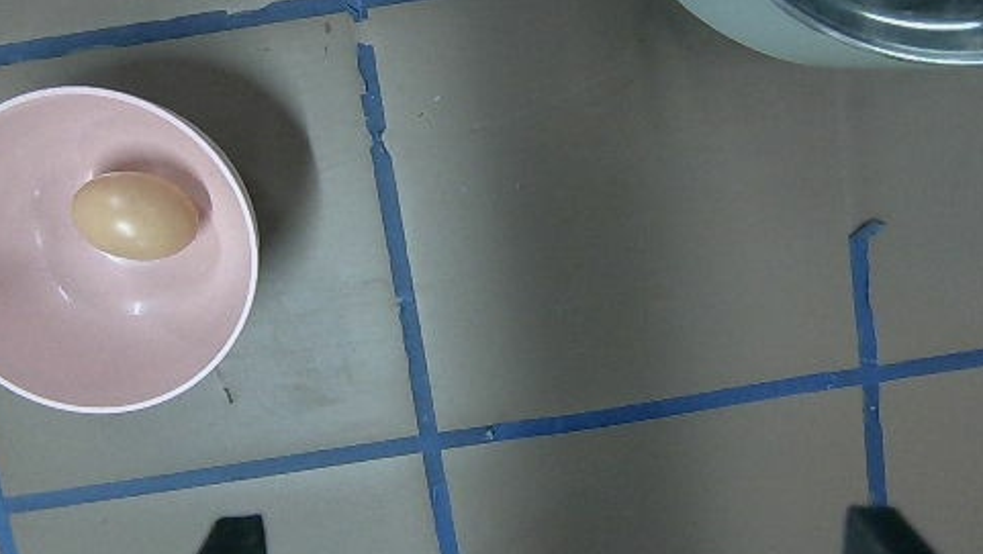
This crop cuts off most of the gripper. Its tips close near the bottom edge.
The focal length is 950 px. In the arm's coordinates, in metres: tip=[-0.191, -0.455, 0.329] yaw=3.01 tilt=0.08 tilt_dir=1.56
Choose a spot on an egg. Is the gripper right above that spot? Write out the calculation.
Egg: pixel (131, 215)
Where the gripper would land: (493, 191)
Gap right in the picture: about -0.173 m
Gap up in the picture: about -0.004 m
Picture right, in the arm's axes = (cos(yaw), sin(yaw)) = (cos(3.01), sin(3.01)) = (-0.991, 0.131)
Picture up, in the arm's axes = (-sin(yaw), cos(yaw)) = (-0.131, -0.991)
Move = gap right * picture right + gap up * picture up = -0.173 * (-0.991, 0.131) + (-0.004) * (-0.131, -0.991) = (0.172, -0.019) m
Target = tip + move = (-0.191, -0.455) + (0.172, -0.019) = (-0.019, -0.474) m
Distance to move = sqrt(0.172^2 + (-0.019)^2) = 0.173 m
Lined up (within 0.02 m)? 0.173 >= 0.02, so no
